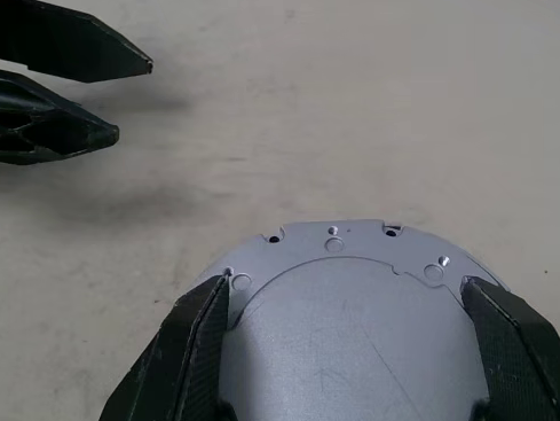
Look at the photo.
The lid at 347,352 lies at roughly 0.093 m from the camera.
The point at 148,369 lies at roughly 0.071 m from the camera.
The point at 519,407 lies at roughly 0.072 m from the camera.
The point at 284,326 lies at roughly 0.100 m from the camera.
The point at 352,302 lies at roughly 0.102 m from the camera.
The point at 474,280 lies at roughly 0.101 m from the camera.
